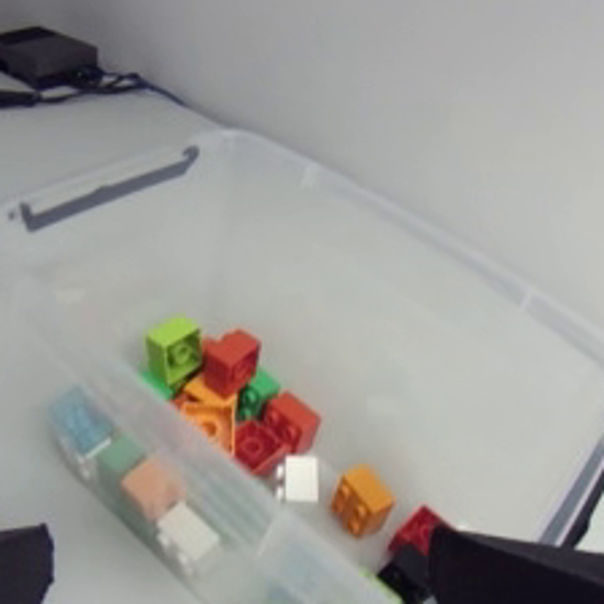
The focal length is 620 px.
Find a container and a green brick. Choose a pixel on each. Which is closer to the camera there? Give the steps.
Container: at (467, 386), depth ≈ 31.1 cm
Green brick: at (173, 338), depth ≈ 38.4 cm
Compare the depths: 31.1 < 38.4
Closer to the camera: container
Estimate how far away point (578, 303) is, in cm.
53.1
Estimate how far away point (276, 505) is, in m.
0.173
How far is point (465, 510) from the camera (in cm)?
34.3
